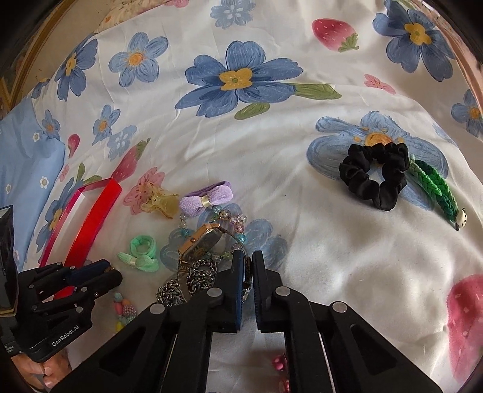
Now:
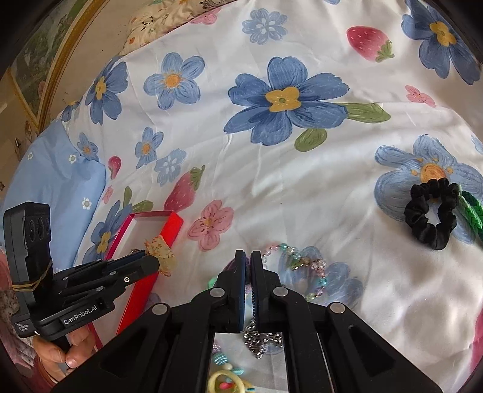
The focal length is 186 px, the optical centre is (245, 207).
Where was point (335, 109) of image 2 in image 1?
[283, 88]
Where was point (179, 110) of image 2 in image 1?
[138, 88]
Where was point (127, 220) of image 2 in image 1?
[76, 195]
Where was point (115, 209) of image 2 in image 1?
[69, 186]
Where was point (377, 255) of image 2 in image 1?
[306, 212]
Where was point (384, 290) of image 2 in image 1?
[315, 250]
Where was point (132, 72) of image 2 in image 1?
[101, 49]
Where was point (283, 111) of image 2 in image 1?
[233, 89]
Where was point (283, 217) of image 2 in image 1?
[208, 176]
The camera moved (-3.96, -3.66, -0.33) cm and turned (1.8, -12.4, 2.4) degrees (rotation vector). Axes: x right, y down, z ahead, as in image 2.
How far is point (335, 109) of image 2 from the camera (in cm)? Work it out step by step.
Same point in image 1: (283, 88)
Lens distortion: too large to triangulate
Depth ≈ 27.1 cm
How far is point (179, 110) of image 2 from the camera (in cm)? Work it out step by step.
Same point in image 1: (138, 88)
Lens distortion: too large to triangulate
Depth ≈ 43.4 cm
